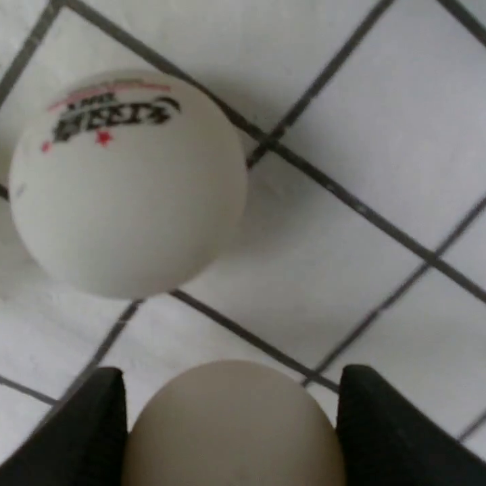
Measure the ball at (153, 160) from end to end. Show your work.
Actual span ≈ 3.8 cm
Edges: (42, 266), (214, 104)
Apparent span = √((214 - 42)² + (266 - 104)²) = 236 px
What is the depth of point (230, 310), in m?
0.140
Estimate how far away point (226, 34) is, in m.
0.114
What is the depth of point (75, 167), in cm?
8.9
